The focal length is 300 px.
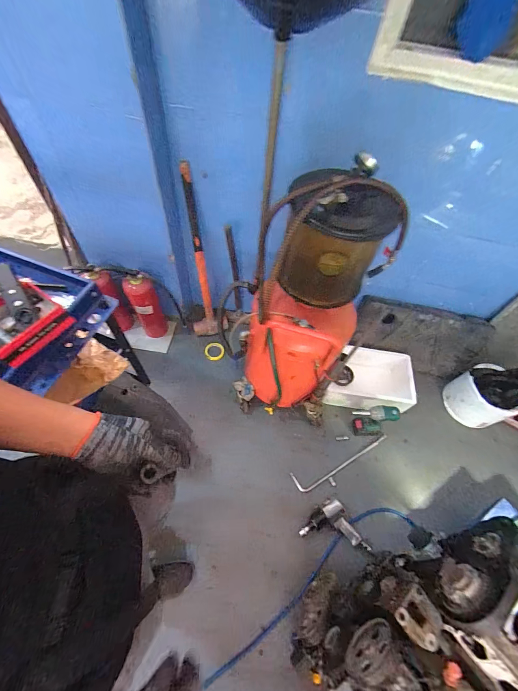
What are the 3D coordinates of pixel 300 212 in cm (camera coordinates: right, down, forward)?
(9.1, -29.4, 66.2)

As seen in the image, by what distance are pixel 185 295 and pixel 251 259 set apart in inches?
15.35

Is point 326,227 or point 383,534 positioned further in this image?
point 383,534

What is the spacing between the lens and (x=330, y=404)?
1.500 metres

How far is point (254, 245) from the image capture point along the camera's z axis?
1.379 meters

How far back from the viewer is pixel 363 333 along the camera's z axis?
5.050 ft

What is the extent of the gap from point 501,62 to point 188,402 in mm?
1593

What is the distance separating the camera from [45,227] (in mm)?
1779

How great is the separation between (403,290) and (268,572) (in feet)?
4.454

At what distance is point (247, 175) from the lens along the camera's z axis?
42.43 inches

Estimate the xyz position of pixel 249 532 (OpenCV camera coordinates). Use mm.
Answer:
(-39, 770, 1238)

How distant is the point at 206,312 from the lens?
5.239ft

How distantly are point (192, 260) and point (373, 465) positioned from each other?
1.277 m

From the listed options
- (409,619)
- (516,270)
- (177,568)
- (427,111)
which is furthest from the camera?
(516,270)

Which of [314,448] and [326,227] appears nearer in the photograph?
[326,227]

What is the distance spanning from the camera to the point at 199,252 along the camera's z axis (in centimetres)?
137.9

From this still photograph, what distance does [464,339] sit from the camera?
1.474m

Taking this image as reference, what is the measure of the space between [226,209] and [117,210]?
17.83 inches

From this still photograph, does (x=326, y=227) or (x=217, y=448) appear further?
(x=217, y=448)

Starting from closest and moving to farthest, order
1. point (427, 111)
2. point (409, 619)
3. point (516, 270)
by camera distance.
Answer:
point (409, 619) → point (427, 111) → point (516, 270)

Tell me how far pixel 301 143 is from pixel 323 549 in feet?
5.047

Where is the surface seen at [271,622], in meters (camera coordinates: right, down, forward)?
(0.046, 1.021, 1.107)

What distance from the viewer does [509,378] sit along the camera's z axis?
1.404 meters
